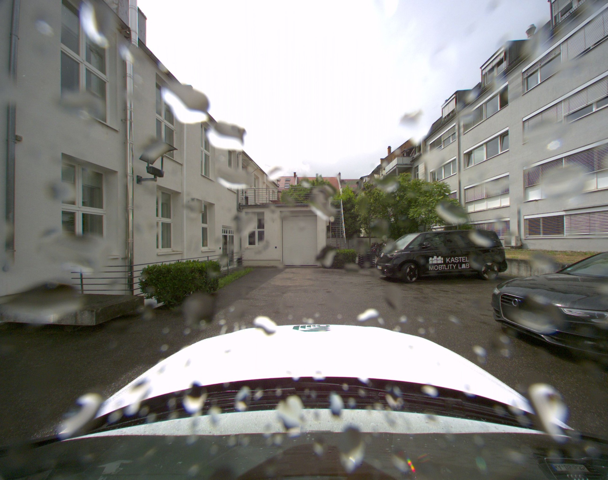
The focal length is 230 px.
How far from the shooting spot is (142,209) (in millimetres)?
7349

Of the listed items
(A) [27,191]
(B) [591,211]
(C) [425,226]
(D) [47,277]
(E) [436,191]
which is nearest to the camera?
(A) [27,191]

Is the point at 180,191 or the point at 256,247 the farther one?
the point at 256,247

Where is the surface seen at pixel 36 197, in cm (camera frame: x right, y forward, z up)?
(-560, 468, 84)

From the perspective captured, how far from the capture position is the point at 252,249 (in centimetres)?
1523

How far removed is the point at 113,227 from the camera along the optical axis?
21.4 ft

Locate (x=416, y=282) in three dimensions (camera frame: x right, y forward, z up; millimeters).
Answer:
(3896, 8202, -1571)

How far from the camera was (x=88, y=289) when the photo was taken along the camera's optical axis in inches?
217

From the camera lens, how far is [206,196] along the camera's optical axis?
11231 mm

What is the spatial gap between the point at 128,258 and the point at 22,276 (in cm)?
227

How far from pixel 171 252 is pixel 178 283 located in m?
4.33

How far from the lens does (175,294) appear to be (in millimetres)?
5072

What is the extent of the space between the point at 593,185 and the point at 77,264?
805 inches

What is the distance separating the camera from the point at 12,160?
423cm

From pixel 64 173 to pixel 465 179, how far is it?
24.2m

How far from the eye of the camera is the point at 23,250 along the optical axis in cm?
450

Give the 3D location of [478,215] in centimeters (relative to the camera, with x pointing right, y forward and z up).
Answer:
(1360, 1819, 187)

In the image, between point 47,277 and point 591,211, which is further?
point 591,211

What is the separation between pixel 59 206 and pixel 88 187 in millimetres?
1784

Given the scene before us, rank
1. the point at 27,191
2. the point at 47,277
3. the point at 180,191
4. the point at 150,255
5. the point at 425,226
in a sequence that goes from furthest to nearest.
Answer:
the point at 425,226 > the point at 180,191 > the point at 150,255 > the point at 47,277 > the point at 27,191

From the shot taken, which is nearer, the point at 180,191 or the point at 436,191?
the point at 180,191

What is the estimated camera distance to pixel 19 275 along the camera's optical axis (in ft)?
14.5

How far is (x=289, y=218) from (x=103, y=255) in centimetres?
1051
